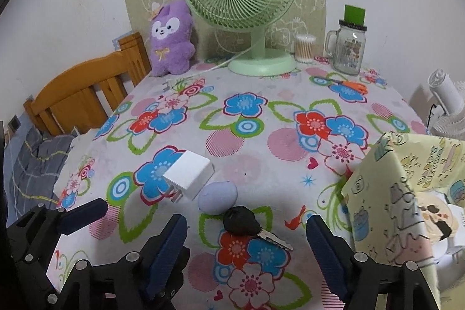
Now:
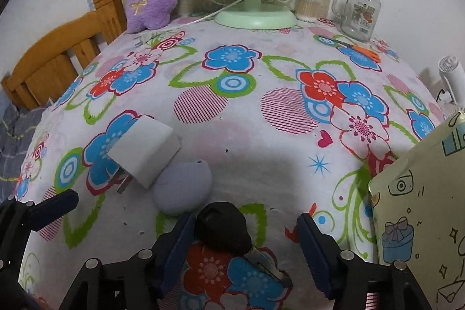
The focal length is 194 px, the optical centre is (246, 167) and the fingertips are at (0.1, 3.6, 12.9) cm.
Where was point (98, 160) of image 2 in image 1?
[149, 181]
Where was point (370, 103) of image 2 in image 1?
[351, 132]
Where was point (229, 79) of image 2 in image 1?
[244, 123]
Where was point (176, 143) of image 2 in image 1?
[212, 169]
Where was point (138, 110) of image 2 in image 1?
[178, 146]
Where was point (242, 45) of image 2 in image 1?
[252, 93]
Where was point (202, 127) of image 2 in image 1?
[228, 159]
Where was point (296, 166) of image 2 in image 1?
[292, 182]
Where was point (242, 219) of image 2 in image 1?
[252, 216]
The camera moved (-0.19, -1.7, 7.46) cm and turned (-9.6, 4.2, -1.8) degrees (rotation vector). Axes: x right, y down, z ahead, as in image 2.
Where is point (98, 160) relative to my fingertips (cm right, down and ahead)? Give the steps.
Same point in image 1: (149, 181)
Lens distortion: too large to triangulate
Depth by eye: about 14.4 cm
Right of the camera: about -14.0 cm
Down from the camera: about -0.7 cm
From the fingertips = (right, down, depth) - fingertips = (-14.0, -0.7, 14.4) - (0.1, 3.6, 12.9) = (-14.1, -4.3, 1.5) cm
Between the fingers? no
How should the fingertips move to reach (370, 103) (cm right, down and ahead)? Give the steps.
Same point in image 1: (351, 132)
Lens distortion: too large to triangulate
Depth by eye: about 18.6 cm
Right of the camera: about 14.6 cm
Down from the camera: about -7.5 cm
From the fingertips = (right, down, depth) - fingertips = (14.6, -7.5, 18.6) - (0.1, 3.6, 12.9) = (14.5, -11.1, 5.7) cm
Between the fingers? no
